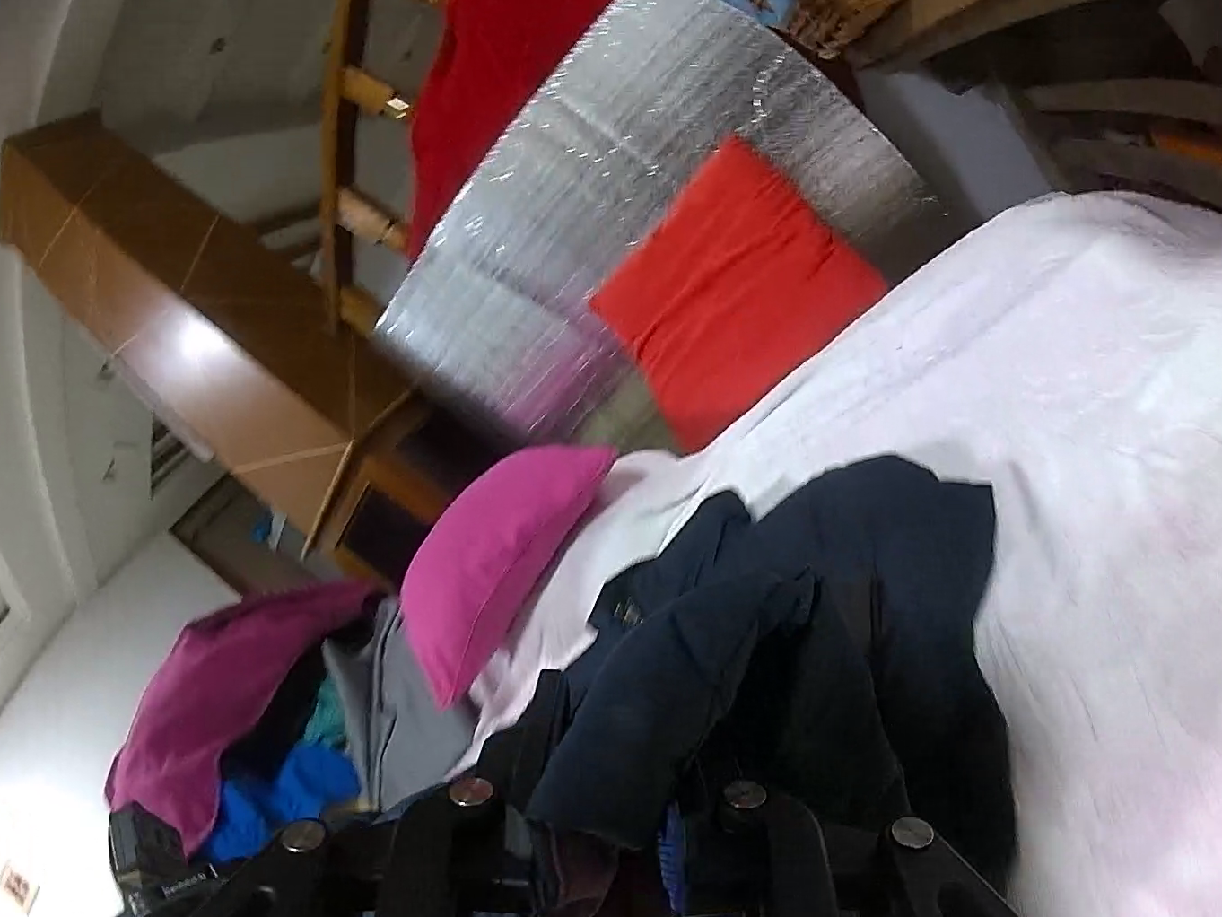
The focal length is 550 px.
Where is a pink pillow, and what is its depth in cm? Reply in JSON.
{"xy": [482, 558], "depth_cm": 66.8}
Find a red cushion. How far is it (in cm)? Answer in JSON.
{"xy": [741, 287], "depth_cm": 70.0}
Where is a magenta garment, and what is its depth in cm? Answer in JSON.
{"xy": [213, 687], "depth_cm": 76.9}
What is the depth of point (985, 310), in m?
0.36
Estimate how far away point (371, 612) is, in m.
1.06
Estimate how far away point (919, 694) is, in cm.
19.5
